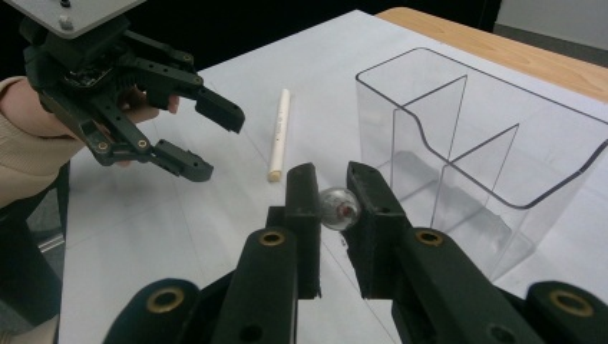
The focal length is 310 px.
(1) I'd like the distance from the camera to the white stick at 280,132. Use centimetres. No need to be exact.
Solution: Around 33 cm.
(2) Checking: how far is the spot at 469,178 from my camera right now, in centimetres? No need to be exact.
Solution: Around 15 cm.
(3) Which of these is closer to the viewer: the spot at 578,199 or the spot at 211,156?
Solution: The spot at 578,199.
